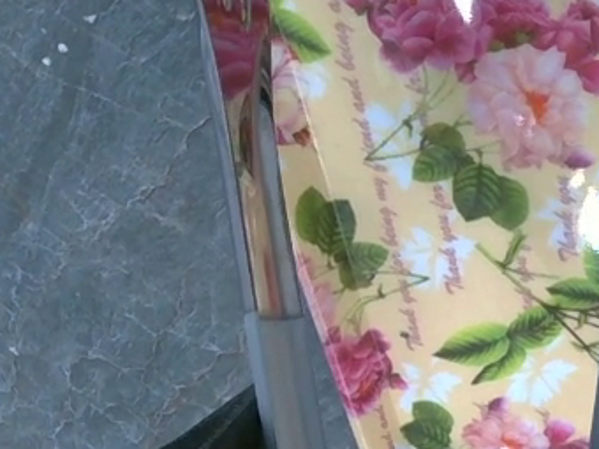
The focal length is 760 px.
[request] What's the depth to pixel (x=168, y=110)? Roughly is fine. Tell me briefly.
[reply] It's about 23 centimeters away.
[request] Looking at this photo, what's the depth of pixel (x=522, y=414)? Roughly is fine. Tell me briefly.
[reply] Estimated at 24 centimeters.
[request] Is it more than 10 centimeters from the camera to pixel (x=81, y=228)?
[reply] yes
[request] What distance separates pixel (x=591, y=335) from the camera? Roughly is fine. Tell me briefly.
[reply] That's 22 centimeters.
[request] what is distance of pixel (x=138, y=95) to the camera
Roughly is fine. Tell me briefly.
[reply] Close to 24 centimeters.
